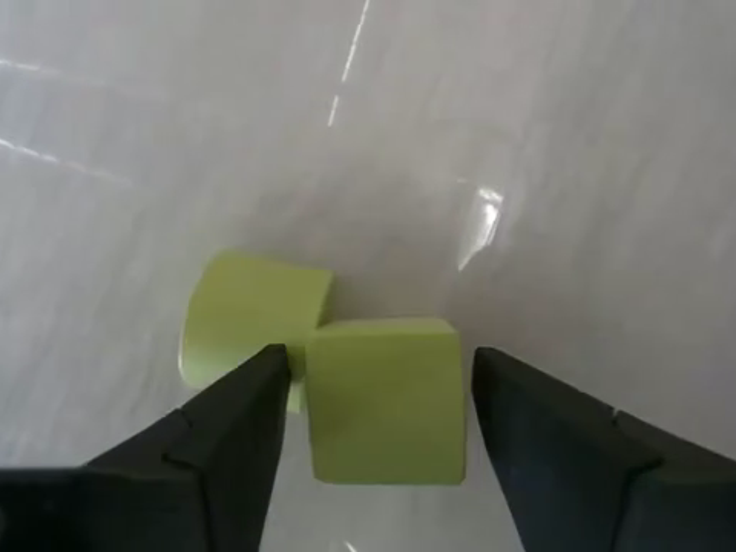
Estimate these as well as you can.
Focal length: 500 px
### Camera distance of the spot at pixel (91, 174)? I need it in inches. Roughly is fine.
5 inches

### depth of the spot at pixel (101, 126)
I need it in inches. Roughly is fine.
5 inches

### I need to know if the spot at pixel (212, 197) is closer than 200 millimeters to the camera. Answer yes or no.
yes

